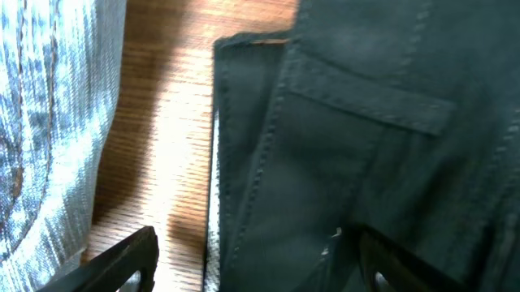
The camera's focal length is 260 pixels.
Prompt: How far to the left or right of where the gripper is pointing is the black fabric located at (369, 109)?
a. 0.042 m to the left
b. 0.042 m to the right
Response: b

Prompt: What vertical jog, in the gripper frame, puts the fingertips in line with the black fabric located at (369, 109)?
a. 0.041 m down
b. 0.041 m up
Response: b

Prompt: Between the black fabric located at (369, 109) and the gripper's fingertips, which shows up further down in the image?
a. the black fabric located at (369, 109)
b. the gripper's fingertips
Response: b

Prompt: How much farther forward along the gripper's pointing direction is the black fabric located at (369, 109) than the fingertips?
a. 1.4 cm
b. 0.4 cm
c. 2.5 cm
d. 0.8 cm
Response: c

